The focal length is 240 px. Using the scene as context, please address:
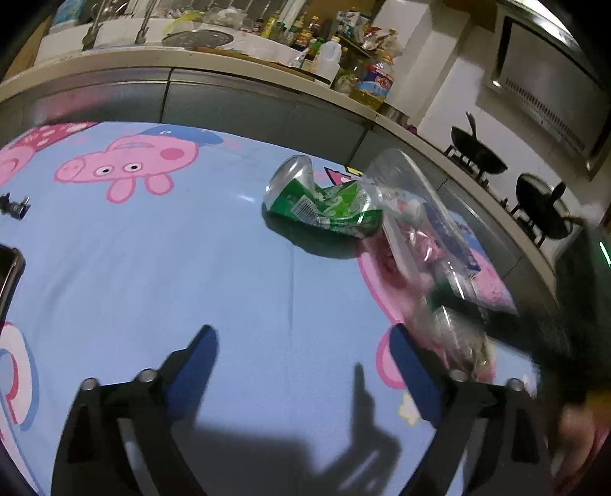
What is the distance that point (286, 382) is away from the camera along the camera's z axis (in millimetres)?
120

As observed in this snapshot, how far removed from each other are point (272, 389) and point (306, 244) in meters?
0.126

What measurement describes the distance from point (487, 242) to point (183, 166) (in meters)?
0.837

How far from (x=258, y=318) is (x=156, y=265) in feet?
0.250

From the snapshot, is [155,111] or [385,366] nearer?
[385,366]

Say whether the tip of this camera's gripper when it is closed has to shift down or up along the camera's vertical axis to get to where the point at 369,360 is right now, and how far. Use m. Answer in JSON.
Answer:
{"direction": "down", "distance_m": 0.035}

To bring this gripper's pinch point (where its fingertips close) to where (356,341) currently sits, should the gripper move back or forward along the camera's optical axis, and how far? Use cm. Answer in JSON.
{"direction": "forward", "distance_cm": 2.8}

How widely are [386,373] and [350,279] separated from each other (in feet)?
0.279

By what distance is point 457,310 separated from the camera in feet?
0.438

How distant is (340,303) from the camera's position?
6.91 inches

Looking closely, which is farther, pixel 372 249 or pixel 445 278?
pixel 372 249

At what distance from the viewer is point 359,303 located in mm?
184

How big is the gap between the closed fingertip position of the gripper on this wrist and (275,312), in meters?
0.025

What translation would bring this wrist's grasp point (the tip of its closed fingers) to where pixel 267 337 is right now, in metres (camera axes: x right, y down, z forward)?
(-0.020, 0.011, 0.004)

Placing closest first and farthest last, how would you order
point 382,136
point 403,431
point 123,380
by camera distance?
point 123,380, point 403,431, point 382,136

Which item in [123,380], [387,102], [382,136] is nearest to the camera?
[123,380]

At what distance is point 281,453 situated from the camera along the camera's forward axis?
0.091 m

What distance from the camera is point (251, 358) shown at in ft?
0.401

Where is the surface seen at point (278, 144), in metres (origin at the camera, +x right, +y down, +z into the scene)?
(-0.071, -0.375, 0.678)

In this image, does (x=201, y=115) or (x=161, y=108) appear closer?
(x=161, y=108)

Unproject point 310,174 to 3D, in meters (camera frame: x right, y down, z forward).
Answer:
(0.008, -0.074, 0.188)

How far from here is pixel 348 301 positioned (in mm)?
181

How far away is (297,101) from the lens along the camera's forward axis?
1.913ft

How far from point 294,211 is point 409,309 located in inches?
5.45

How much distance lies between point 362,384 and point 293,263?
10.5 cm

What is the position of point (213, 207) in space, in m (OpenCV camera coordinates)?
(-0.077, -0.048, 0.190)

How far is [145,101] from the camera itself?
337 millimetres
